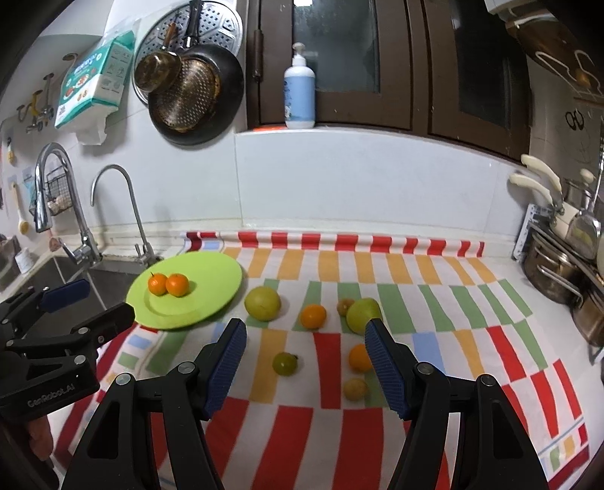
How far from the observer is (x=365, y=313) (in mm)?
276

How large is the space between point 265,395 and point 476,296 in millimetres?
391

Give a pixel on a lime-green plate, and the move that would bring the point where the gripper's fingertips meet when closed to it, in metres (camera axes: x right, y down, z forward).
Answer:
(215, 283), offset (-0.156, 0.004, 0.252)

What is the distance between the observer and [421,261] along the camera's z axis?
0.45m

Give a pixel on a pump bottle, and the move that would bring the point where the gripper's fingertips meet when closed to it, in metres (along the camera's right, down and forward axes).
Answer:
[299, 91], offset (-0.012, -0.353, 0.223)

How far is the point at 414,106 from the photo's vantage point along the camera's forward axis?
0.39m

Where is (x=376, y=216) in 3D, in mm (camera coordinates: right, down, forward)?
(151, -91, 468)

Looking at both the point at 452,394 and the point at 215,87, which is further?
the point at 215,87

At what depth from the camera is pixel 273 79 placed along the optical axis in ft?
1.27

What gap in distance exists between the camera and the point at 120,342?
0.25 m

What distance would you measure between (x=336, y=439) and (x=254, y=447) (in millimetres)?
80

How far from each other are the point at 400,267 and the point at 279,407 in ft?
1.13

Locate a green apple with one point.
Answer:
[364,316]

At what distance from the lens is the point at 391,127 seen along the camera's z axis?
0.42 metres

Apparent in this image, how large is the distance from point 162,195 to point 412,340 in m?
0.60

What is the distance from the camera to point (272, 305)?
303mm

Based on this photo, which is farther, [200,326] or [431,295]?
[431,295]

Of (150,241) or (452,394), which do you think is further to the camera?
(150,241)

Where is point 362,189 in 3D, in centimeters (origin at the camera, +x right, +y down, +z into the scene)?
(11.5, -14.0, 44.1)

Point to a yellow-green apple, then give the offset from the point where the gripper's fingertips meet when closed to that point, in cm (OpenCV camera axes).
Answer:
(262, 302), offset (-5.7, 2.0, 17.1)

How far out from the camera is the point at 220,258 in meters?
0.43
